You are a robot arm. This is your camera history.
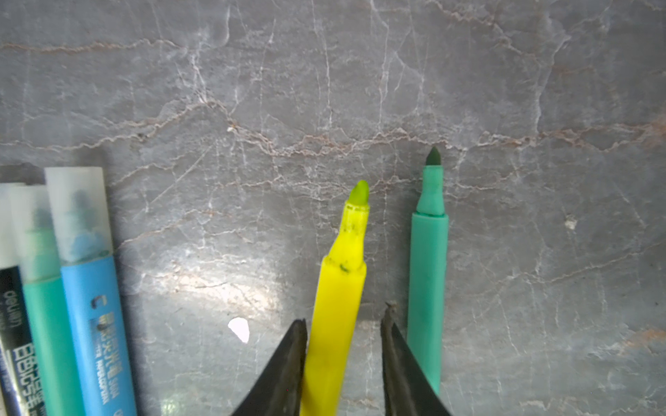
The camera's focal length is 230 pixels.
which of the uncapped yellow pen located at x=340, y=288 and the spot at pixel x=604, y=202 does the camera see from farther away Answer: the spot at pixel x=604, y=202
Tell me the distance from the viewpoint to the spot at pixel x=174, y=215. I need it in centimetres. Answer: 10.4 cm
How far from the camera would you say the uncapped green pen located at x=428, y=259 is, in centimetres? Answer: 9.7 cm
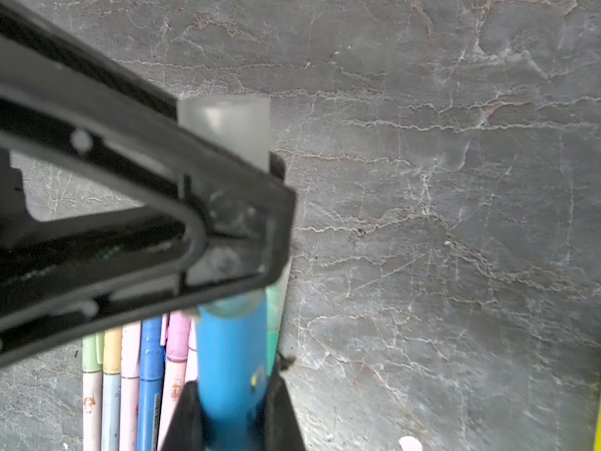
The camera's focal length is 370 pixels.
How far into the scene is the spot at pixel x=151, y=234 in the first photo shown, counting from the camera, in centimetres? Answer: 10.4 cm
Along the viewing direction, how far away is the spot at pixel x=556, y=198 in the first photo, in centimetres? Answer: 11.0 cm
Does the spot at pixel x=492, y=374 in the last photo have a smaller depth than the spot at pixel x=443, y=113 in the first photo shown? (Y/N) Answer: N
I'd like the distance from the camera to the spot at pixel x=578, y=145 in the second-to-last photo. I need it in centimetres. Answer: 10.7 cm
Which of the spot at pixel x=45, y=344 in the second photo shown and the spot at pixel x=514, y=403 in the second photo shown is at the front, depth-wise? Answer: the spot at pixel x=45, y=344 in the second photo shown
